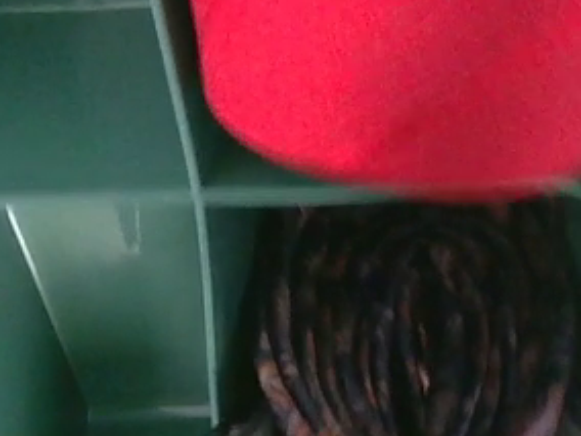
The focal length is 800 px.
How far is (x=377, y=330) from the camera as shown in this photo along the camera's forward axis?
11.6cm

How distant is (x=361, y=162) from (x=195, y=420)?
0.136 m

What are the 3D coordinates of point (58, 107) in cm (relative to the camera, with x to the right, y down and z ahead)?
(-3.5, -1.7, 13.2)

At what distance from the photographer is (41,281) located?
19.1 centimetres

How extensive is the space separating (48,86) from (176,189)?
40 millimetres

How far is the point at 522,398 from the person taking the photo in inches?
4.42

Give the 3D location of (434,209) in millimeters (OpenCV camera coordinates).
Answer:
(23, -2, 127)

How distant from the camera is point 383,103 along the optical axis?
9.2 cm

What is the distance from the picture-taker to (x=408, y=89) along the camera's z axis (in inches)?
3.59

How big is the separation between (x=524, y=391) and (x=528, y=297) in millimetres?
15

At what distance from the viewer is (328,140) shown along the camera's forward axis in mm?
94

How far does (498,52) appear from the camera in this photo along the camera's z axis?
89 mm

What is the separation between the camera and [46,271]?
0.621ft

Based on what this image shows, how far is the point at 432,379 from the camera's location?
11.3 cm

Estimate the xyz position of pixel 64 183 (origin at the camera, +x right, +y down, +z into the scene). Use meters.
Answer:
(-0.030, -0.005, 0.116)
